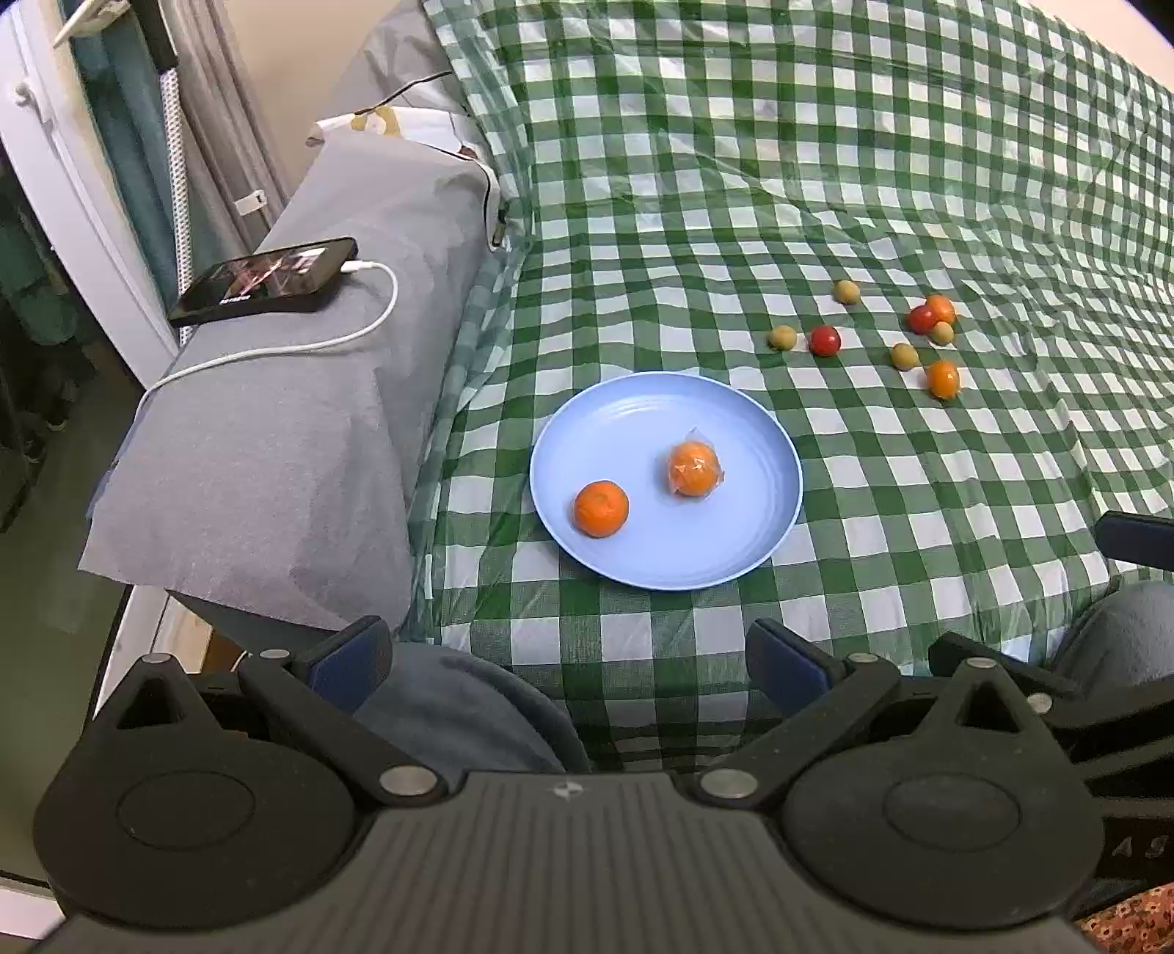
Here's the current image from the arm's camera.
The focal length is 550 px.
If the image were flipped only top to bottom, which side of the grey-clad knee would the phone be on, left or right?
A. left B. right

A

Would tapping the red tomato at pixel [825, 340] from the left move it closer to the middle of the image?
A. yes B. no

B

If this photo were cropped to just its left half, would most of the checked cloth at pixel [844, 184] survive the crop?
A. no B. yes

A

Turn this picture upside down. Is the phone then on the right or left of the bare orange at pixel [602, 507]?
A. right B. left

A

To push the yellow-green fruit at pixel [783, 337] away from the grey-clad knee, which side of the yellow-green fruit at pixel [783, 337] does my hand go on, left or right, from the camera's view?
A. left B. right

A

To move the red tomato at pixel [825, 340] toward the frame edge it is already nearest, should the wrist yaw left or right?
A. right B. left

B

